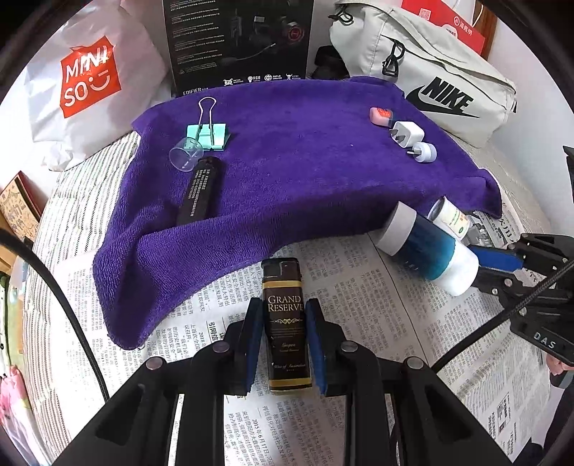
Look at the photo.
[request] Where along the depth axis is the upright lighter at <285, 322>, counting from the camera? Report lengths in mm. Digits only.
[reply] 113
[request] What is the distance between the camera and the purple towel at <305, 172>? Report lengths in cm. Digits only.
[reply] 17.5
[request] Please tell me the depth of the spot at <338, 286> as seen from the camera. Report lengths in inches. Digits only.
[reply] 5.3
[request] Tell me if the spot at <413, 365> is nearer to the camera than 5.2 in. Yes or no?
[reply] yes
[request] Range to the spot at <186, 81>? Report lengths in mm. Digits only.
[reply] 232
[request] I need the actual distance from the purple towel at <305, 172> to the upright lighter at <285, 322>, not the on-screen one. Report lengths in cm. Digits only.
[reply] 12.1
